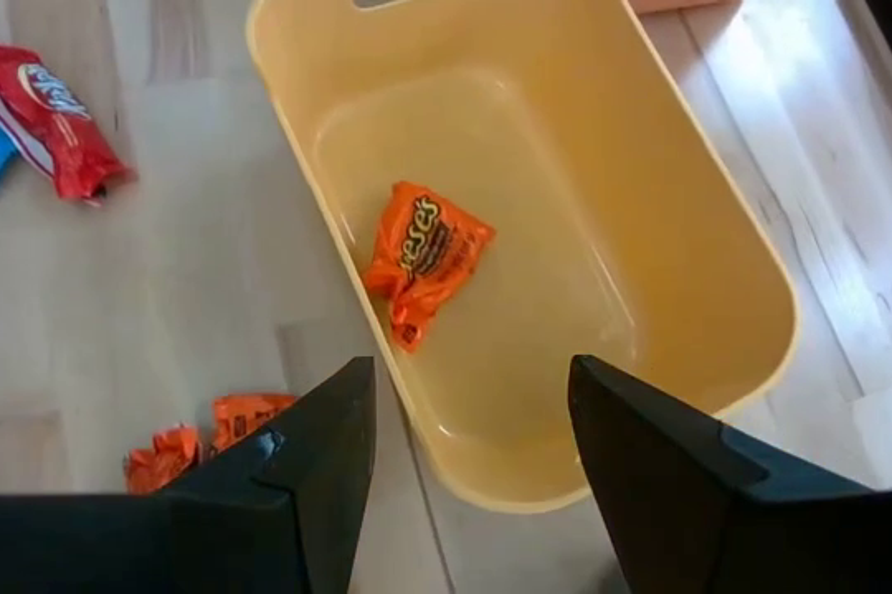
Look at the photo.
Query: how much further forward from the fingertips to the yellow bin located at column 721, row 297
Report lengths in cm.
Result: 10 cm
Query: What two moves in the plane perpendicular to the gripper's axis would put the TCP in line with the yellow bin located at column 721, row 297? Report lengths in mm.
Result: Right by 102 mm, then down by 20 mm
